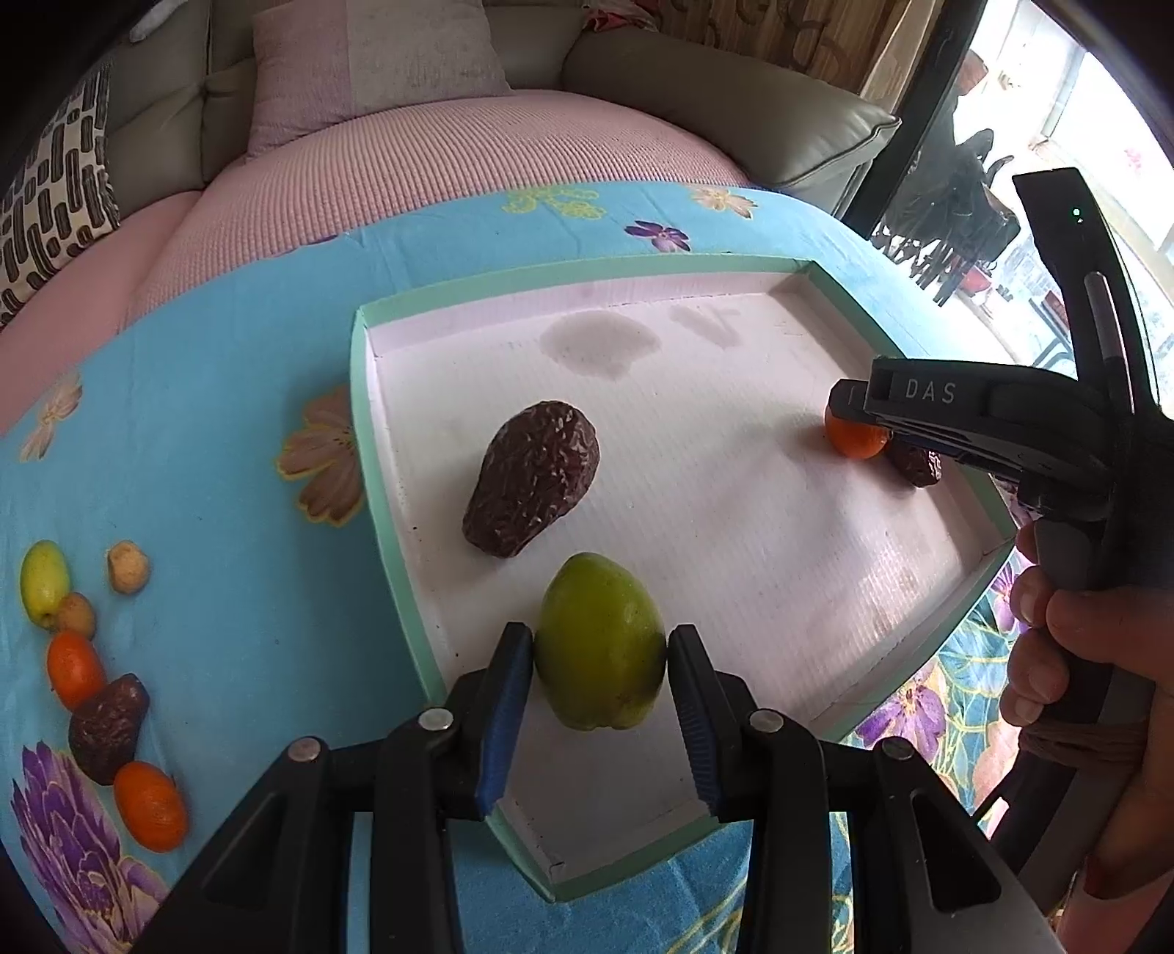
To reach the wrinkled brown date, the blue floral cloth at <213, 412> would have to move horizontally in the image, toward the right.
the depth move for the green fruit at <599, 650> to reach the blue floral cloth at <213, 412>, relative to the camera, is farther
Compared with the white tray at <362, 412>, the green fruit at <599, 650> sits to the right in the photo.
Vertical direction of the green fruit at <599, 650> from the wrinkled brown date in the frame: down
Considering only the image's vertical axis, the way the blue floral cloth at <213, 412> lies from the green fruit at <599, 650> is up.
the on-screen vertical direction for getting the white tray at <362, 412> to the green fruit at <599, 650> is down
